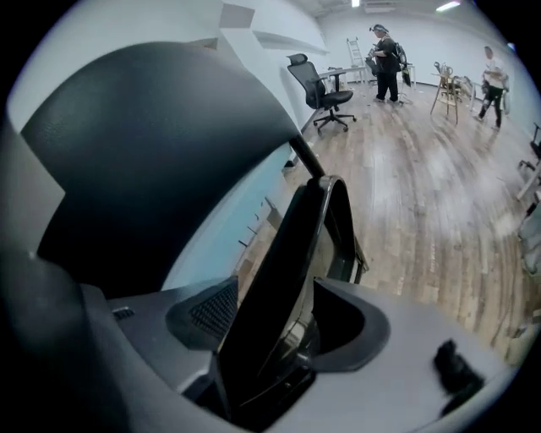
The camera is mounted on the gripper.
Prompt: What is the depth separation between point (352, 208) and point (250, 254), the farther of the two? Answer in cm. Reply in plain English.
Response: The depth of point (250, 254) exceeds that of point (352, 208) by 18.4 cm.

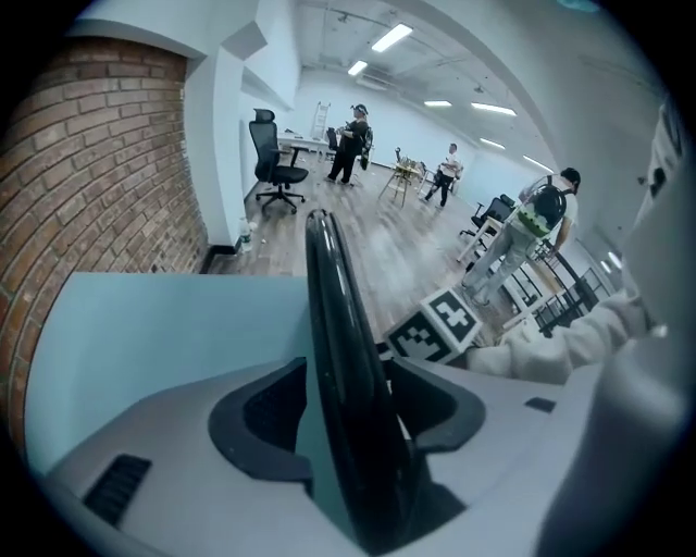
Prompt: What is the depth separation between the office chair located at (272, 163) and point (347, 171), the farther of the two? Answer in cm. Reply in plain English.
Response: The depth of point (347, 171) exceeds that of the office chair located at (272, 163) by 158.0 cm.

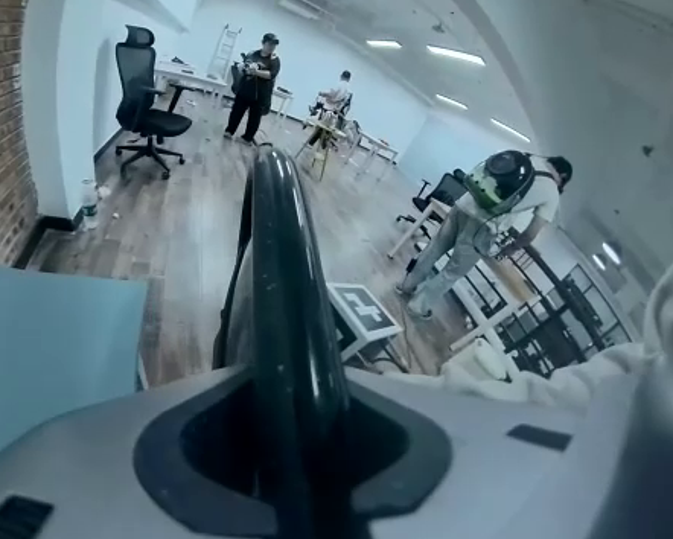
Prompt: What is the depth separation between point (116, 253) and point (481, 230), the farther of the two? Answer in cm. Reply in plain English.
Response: The depth of point (481, 230) exceeds that of point (116, 253) by 78.0 cm.

